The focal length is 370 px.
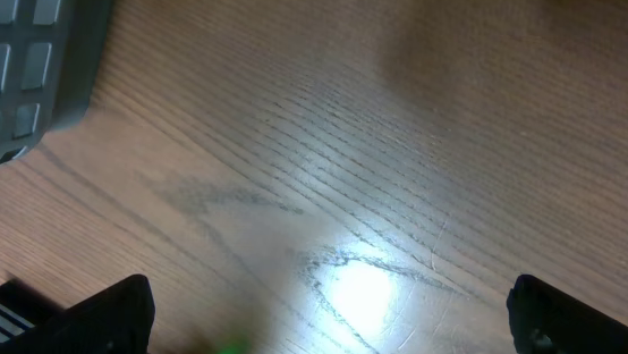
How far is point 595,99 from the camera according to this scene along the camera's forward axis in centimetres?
16.9

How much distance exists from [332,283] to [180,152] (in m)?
0.134

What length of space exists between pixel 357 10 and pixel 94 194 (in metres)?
0.236

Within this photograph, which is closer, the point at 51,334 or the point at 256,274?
the point at 51,334

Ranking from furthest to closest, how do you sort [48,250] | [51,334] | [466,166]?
[48,250] > [466,166] > [51,334]

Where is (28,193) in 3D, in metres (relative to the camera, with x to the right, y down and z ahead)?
(-0.234, 0.013, 0.308)

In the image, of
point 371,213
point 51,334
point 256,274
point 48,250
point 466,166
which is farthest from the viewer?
point 48,250

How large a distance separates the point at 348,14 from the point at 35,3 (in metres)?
0.150

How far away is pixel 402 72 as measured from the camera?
0.630ft

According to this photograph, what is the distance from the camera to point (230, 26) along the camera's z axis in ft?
0.697

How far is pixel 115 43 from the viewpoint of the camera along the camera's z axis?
0.239 metres

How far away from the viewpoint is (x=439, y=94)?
190 mm

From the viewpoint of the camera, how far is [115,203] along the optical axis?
28.2 cm

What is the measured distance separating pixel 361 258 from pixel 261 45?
0.466ft

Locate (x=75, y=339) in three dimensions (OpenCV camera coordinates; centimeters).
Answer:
(-4.6, 3.1, 7.3)

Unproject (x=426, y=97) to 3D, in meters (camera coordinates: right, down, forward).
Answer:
(0.060, -0.042, 0.192)

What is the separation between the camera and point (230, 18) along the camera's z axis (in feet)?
0.693

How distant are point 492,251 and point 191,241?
0.202 meters

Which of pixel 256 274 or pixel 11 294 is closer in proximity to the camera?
pixel 256 274

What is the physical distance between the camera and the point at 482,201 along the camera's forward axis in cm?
20.0

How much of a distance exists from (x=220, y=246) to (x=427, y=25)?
0.195m

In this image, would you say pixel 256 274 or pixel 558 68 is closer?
pixel 558 68

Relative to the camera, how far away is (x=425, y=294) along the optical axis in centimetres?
22.8
